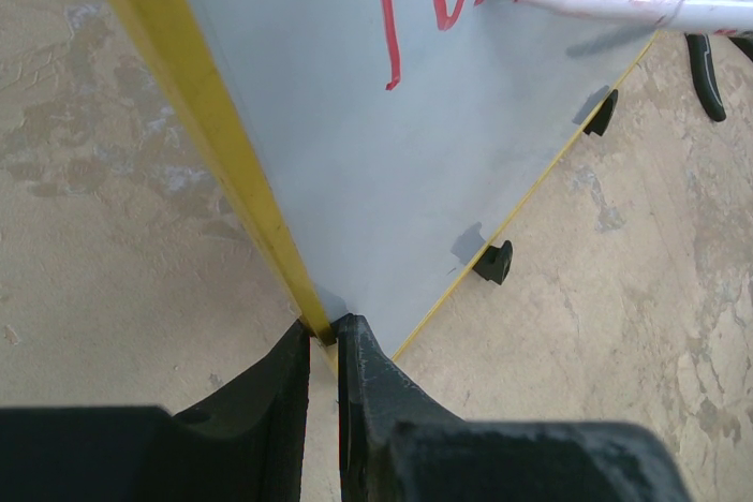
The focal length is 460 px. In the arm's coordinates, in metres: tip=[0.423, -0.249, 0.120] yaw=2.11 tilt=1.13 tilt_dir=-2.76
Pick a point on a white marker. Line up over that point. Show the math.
White marker: at (723, 11)
Going straight down, the gripper lands at: (332, 324)
Error right in the image: about 0.053 m
Error up in the image: about 0.054 m
Image right, in the arm's axes = (cos(yaw), sin(yaw)) = (cos(2.11), sin(2.11)) = (-0.513, 0.858)
Image up, in the arm's axes = (-sin(yaw), cos(yaw)) = (-0.858, -0.513)
Move = error right * image right + error up * image up = 0.053 * (-0.513, 0.858) + 0.054 * (-0.858, -0.513) = (-0.074, 0.018) m
New position = tip + move = (0.423, -0.249) + (-0.074, 0.018) = (0.349, -0.231) m
Distance to move = sqrt((-0.074)^2 + 0.018^2) = 0.076 m
Lined up to begin with (within 0.02 m)? 0.076 >= 0.02, so no
